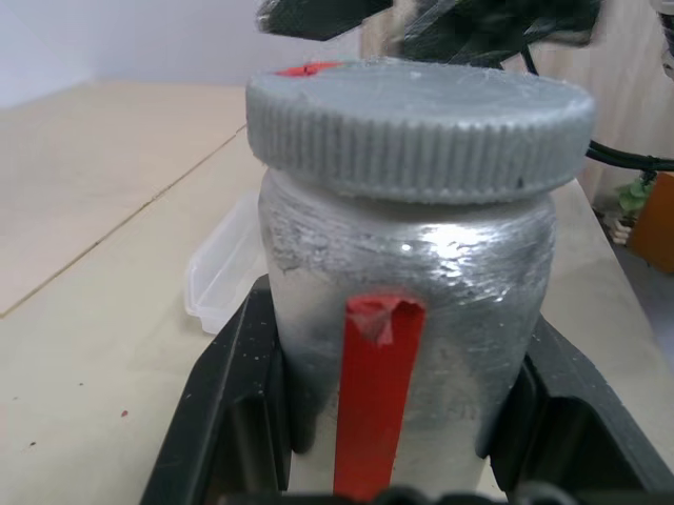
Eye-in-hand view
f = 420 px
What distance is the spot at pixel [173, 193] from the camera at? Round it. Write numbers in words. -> Thirty-nine centimetres.
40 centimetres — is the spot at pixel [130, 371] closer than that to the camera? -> Yes.
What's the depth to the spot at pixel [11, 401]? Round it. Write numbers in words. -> Twenty centimetres.
